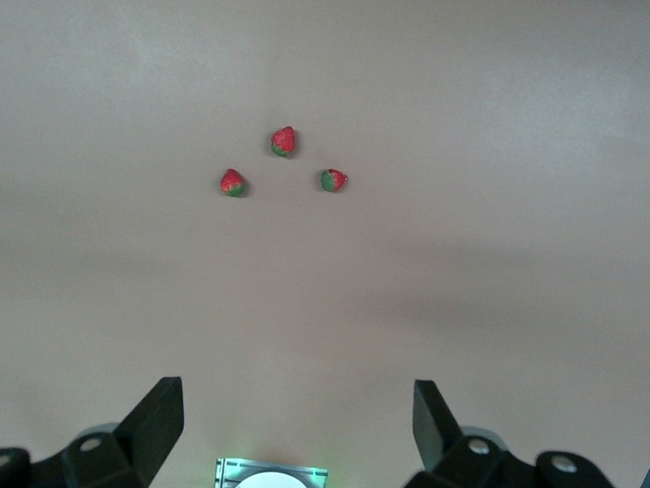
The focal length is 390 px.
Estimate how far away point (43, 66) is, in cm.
50.4
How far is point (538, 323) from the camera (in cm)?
62.2
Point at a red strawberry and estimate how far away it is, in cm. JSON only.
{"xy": [234, 183], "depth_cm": 52.9}
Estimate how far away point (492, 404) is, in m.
0.662
